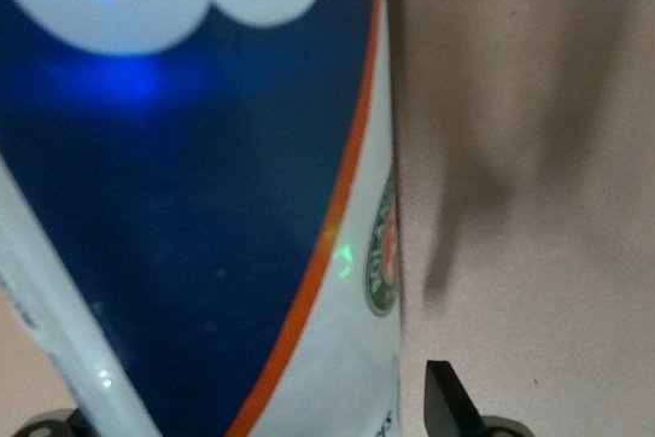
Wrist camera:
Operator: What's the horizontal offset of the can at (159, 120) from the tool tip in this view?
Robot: Left: 0.013 meters
